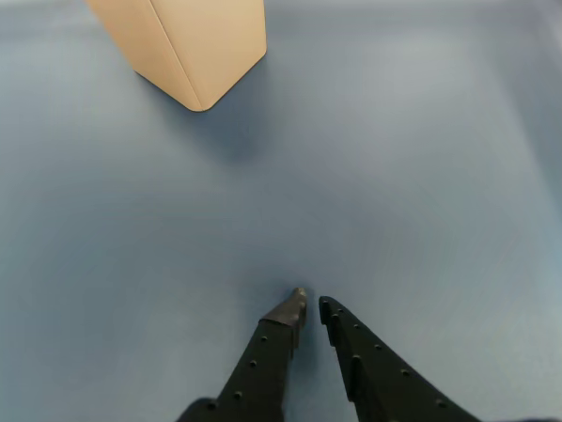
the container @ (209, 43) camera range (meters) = 0.131
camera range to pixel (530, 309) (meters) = 0.123
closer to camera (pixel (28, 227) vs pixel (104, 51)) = pixel (28, 227)
